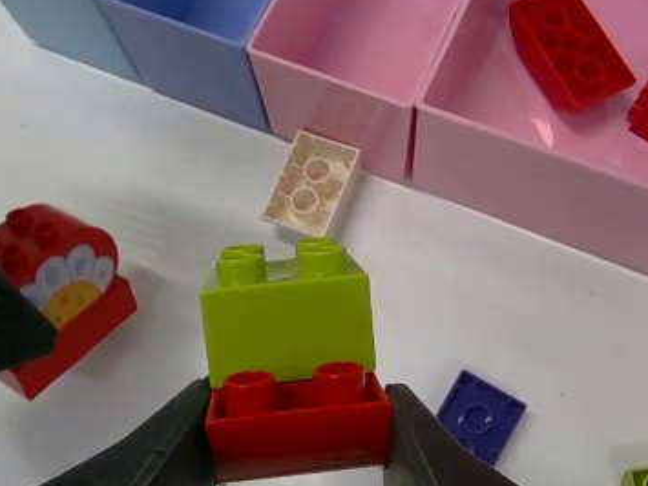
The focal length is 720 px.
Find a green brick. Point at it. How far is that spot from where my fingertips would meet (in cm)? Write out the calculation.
Where the fingertips would meet: at (300, 401), depth ≈ 14.9 cm
Green brick: at (294, 315), depth ≈ 13.4 cm
Ahead = object depth - fingertip depth = 13.4 - 14.9 = -1.5 cm
Right of the fingertips ≈ 0.0 cm
Down from the fingertips ≈ -1.8 cm
Total distance = √(ahead² + right² + down²) = √((-1.5)² + 0.0² + (-1.8)²) = 2.3 cm
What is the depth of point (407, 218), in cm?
34.6
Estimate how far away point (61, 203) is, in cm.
36.1
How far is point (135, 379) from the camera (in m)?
0.33
